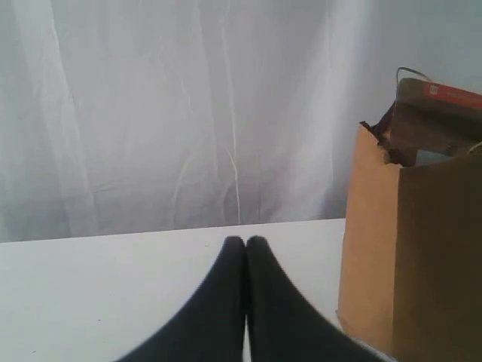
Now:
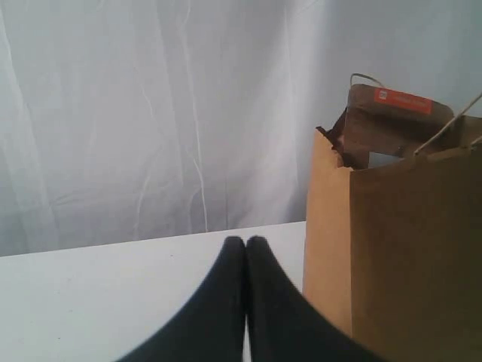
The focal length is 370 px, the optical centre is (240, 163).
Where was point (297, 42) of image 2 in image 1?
[338, 35]
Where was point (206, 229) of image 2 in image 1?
[239, 222]
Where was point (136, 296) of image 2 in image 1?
[171, 284]
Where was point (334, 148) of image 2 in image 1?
[379, 144]
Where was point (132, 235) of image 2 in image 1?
[168, 224]
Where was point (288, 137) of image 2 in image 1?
[324, 132]
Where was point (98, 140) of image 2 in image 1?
[137, 131]
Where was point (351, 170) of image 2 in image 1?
[400, 166]
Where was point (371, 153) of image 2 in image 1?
[419, 150]
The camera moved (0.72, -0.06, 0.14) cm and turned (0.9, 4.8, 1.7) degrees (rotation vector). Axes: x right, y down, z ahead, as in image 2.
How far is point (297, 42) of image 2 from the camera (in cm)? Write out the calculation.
Match in image 1: (338, 35)
Lens distortion: small
With the camera's turn undone = (338, 35) rotated by (-0.9, -4.8, -1.7) degrees = (301, 41)
Parallax in x = 301 - 297 = 4 px, too small to triangulate
Estimated depth ~ 73.4 cm
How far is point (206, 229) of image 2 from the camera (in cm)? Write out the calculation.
Match in image 1: (239, 222)
Lens distortion: small
With the camera's turn undone = (239, 222) rotated by (-0.9, -4.8, -1.7) degrees = (210, 229)
Parallax in x = 210 - 206 = 4 px, too small to triangulate
Estimated depth ~ 82.2 cm
